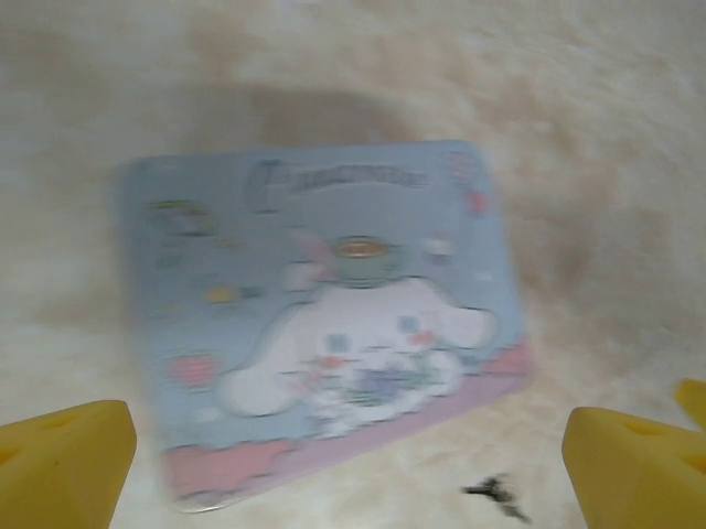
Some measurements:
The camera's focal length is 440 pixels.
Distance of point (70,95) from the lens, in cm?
21.8
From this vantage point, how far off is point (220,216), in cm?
16.6
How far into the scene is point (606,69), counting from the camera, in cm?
40.1
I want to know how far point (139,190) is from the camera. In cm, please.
15.8
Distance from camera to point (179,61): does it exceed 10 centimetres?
yes
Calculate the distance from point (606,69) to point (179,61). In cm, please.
37.9
